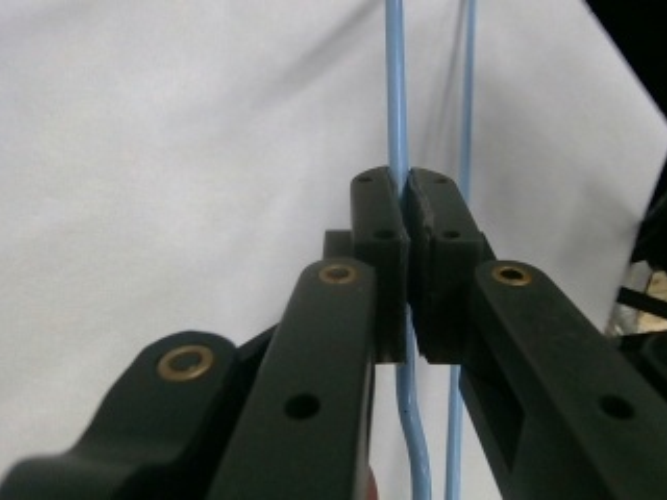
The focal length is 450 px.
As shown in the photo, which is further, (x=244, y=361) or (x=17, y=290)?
(x=17, y=290)

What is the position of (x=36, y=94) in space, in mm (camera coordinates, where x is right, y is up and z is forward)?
(-80, 42, 129)

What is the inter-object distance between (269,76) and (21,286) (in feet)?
0.35

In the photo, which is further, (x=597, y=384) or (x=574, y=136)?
(x=574, y=136)

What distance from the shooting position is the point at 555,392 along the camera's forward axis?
52mm

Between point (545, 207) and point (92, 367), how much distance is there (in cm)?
21.8

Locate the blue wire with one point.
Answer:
(397,94)

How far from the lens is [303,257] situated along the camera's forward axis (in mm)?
155

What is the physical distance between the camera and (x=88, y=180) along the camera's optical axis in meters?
0.13

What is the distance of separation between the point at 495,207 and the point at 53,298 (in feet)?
0.59

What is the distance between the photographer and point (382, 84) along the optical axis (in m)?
0.20

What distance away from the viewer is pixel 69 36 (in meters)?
0.14

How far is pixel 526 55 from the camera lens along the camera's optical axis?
27.0 centimetres

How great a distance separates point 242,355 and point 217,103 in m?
0.11

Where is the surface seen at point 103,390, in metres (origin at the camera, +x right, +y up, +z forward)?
(-0.057, -0.035, 0.117)

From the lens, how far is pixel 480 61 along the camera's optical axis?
0.24 meters

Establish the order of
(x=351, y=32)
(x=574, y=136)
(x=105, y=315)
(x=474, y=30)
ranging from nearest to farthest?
1. (x=105, y=315)
2. (x=351, y=32)
3. (x=474, y=30)
4. (x=574, y=136)

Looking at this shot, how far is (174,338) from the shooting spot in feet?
0.23
